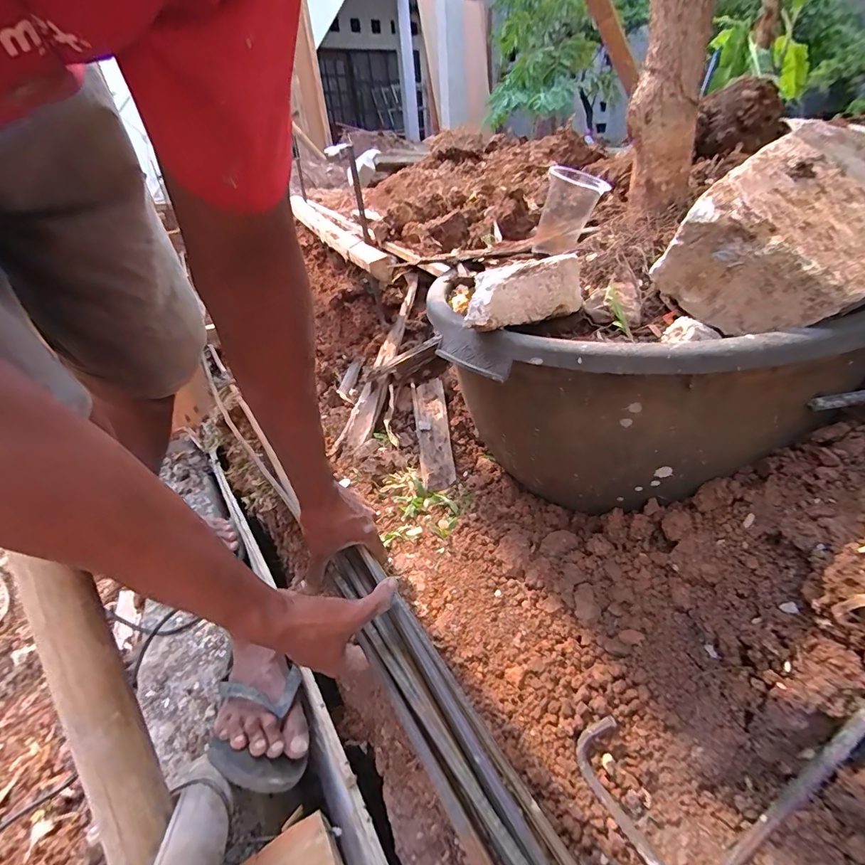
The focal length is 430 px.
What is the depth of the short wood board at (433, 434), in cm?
73.8
